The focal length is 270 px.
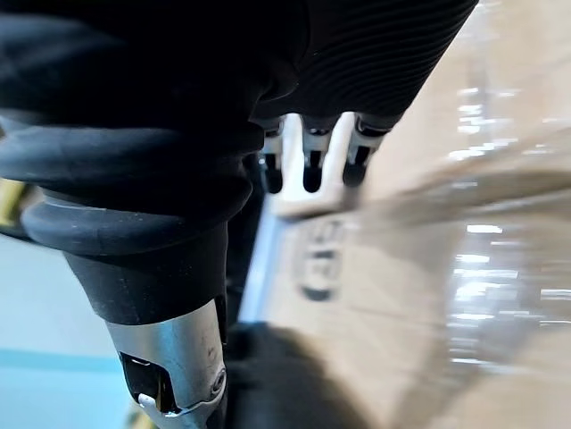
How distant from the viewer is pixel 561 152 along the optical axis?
0.091 m

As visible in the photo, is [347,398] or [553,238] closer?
[553,238]

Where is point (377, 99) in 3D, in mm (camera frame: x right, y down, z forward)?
(28, -35, 75)

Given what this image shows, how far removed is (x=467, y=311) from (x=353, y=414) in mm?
71

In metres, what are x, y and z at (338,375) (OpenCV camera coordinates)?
(0.032, 0.080, 0.141)

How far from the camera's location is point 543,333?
8.3cm

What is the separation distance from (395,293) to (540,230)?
60mm

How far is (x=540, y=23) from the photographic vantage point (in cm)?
10.8

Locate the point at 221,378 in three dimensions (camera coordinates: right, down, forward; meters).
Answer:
(-0.018, 0.048, 0.083)

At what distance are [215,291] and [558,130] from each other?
12.8cm

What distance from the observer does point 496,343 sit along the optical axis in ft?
0.303

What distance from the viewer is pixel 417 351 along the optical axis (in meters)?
0.113

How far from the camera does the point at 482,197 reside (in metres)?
0.109

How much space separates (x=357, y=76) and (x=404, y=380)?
4.64 inches

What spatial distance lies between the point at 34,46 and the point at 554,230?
137mm

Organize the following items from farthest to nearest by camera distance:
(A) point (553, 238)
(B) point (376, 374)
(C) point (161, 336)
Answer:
(B) point (376, 374)
(A) point (553, 238)
(C) point (161, 336)

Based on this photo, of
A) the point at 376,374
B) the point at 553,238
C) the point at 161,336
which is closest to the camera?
the point at 161,336

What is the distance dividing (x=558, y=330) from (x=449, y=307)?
0.108 ft

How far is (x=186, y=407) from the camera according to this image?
77 mm

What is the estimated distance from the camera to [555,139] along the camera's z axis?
93 mm

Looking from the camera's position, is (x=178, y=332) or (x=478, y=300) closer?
(x=178, y=332)

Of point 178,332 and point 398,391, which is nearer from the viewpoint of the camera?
point 178,332

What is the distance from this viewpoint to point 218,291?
68mm
